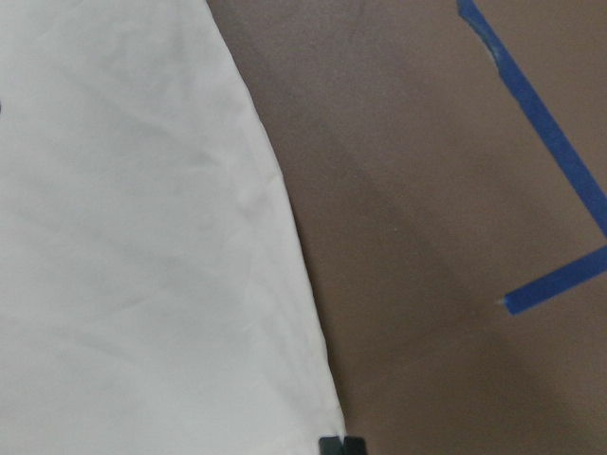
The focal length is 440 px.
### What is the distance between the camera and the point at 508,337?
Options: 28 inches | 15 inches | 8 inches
8 inches

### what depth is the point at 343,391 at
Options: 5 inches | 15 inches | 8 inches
8 inches

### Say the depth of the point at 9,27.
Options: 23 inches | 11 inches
11 inches

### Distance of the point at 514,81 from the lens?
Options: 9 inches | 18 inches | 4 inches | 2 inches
9 inches

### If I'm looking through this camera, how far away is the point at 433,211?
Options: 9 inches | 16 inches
9 inches

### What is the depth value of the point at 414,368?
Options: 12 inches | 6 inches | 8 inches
8 inches

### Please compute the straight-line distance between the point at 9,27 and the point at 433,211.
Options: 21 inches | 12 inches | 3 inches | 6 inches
12 inches

